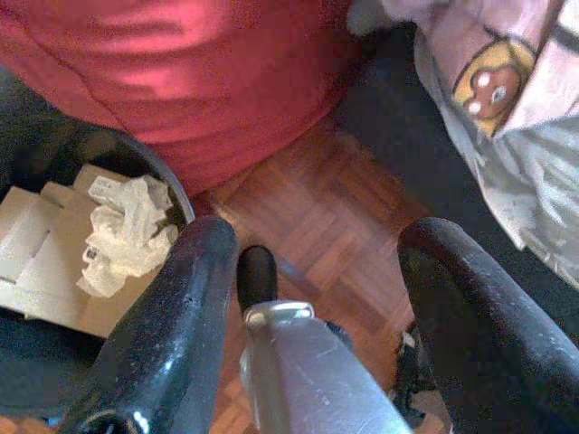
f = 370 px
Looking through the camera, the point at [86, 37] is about 26.4 cm away.
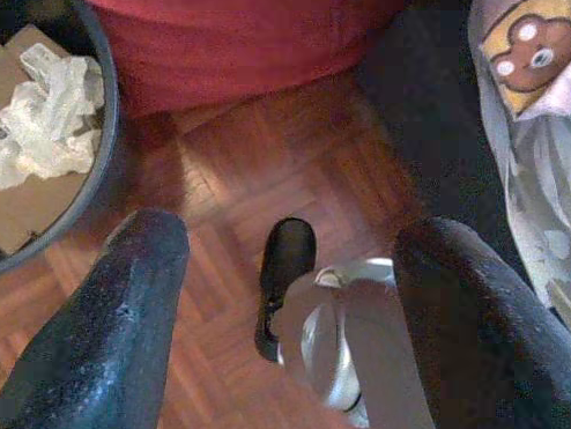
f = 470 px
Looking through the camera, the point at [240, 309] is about 65.7 cm away.
